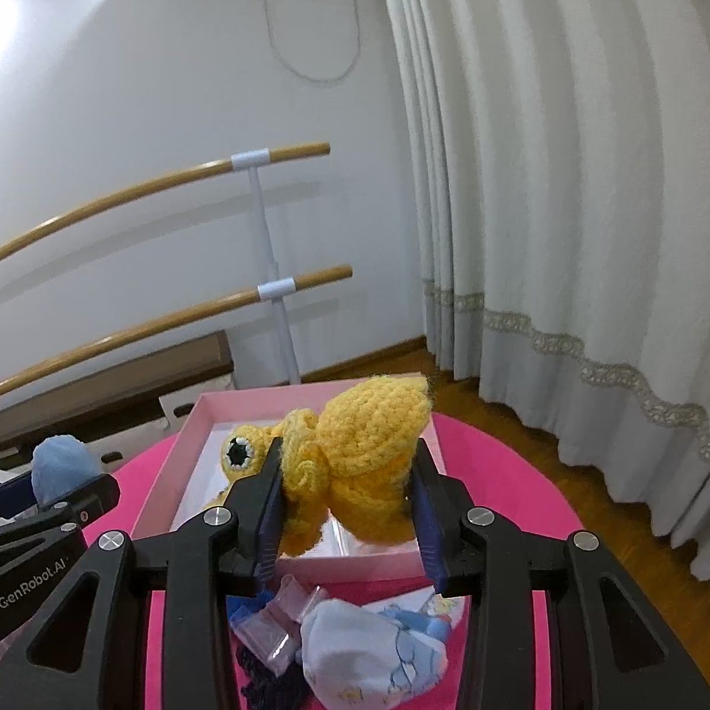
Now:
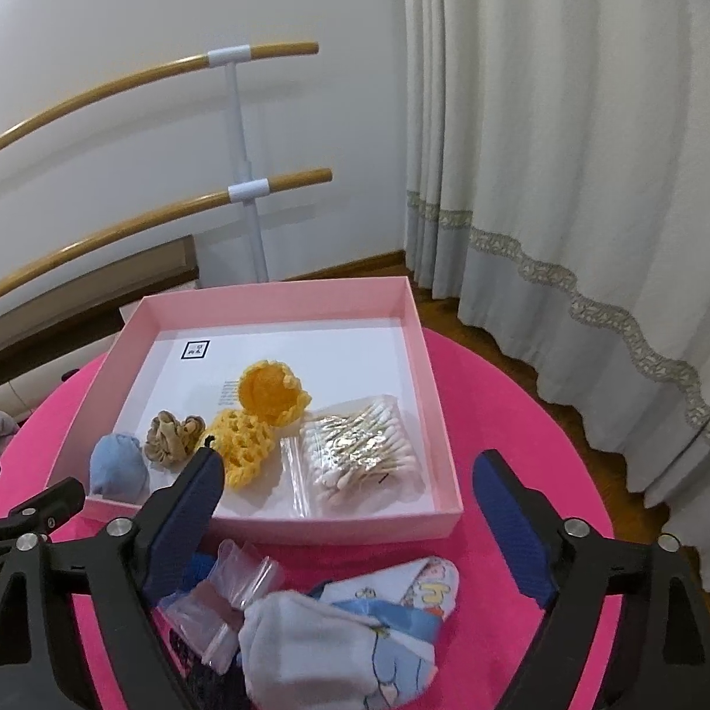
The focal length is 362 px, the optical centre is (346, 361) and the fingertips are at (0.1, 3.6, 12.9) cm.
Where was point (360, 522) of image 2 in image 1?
[386, 556]
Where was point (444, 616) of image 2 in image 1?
[452, 623]
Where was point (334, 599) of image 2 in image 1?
[368, 610]
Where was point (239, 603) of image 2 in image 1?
[298, 617]
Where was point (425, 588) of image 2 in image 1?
[436, 602]
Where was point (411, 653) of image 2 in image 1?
[426, 646]
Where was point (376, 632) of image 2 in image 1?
[399, 627]
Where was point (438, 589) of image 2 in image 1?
[447, 603]
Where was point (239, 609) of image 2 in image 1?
[298, 621]
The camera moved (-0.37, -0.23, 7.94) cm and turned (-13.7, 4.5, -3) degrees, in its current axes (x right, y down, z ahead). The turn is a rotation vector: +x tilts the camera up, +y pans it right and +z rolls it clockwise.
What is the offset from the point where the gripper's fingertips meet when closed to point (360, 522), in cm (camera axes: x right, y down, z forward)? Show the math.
Same point in image 1: (386, 556)
Lens distortion: too large to triangulate
Estimated depth ≈ 17.0 cm
Right of the camera ≈ 0.7 cm
Down from the camera ≈ 8.1 cm
Offset = (right, down, depth) - fingertips = (0.7, 8.1, 17.0) - (0.1, 3.6, 12.9) = (0.6, 4.5, 4.1) cm
Would the fingertips close on that exact spot? no
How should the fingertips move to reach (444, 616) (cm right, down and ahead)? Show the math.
Same point in image 1: (452, 623)
Lens distortion: too large to triangulate
Estimated depth ≈ 13.9 cm
Right of the camera ≈ 4.8 cm
Down from the camera ≈ 12.4 cm
Offset = (right, down, depth) - fingertips = (4.8, 12.4, 13.9) - (0.1, 3.6, 12.9) = (4.7, 8.8, 1.0) cm
Would the fingertips close on that exact spot? no
